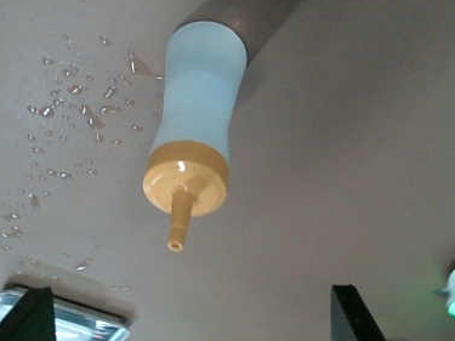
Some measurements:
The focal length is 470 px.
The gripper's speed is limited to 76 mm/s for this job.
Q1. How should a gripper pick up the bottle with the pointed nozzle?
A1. Gently by its body, without squeezing hard

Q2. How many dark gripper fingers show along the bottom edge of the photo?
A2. There are two dark gripper fingers.

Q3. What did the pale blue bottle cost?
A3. The photo can't show what the bottle cost.

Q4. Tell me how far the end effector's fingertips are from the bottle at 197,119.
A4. 0.162 m

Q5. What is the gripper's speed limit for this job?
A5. 76 mm/s

